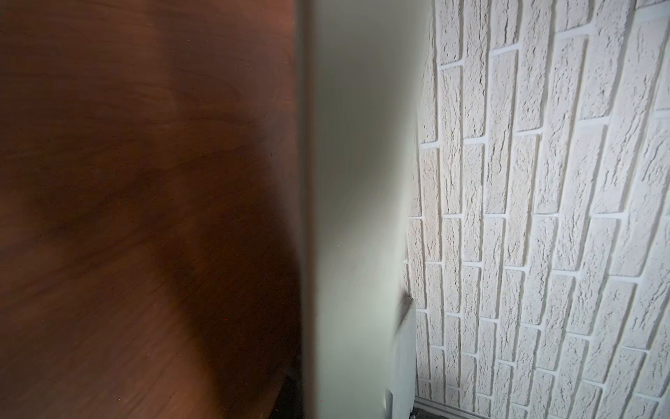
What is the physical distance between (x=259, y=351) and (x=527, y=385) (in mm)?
830

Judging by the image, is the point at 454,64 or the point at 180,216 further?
the point at 454,64

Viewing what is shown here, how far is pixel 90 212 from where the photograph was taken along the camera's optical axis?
0.101 m

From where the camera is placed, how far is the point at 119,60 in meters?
0.109

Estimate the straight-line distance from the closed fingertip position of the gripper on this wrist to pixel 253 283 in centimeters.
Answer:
10.8

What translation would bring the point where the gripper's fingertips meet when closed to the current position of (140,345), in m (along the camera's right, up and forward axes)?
(-0.098, -0.013, 0.024)

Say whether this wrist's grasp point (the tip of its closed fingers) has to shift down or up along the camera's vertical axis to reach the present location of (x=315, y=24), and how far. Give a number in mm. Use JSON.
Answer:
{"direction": "up", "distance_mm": 83}

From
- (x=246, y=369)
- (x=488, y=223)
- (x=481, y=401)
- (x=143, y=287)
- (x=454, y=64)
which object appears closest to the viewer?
(x=143, y=287)

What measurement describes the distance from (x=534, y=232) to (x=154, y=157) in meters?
0.673

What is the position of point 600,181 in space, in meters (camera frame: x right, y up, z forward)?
(0.511, 0.056, 0.443)

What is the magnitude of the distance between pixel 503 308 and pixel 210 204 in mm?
728

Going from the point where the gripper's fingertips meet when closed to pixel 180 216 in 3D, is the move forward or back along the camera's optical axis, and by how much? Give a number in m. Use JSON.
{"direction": "forward", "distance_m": 0.040}

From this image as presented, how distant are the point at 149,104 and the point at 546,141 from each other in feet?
2.032

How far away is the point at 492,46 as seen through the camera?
0.438 m

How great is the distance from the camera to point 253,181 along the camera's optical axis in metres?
0.182

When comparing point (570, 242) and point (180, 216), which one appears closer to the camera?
point (180, 216)

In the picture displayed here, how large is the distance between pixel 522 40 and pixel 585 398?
2.649ft

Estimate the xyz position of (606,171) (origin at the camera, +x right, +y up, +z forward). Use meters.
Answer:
(0.512, 0.072, 0.435)

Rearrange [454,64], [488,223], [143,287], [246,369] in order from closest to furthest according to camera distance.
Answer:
1. [143,287]
2. [246,369]
3. [454,64]
4. [488,223]

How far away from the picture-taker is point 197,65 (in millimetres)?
141

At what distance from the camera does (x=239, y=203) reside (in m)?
0.171

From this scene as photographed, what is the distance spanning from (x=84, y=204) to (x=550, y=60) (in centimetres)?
63.6

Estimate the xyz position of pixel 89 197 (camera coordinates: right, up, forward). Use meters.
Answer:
(-0.104, 0.006, 0.101)

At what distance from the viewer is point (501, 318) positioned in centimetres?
61.2

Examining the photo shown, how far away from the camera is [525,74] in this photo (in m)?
0.434

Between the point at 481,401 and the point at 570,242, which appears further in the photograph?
the point at 481,401

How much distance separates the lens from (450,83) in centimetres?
48.6
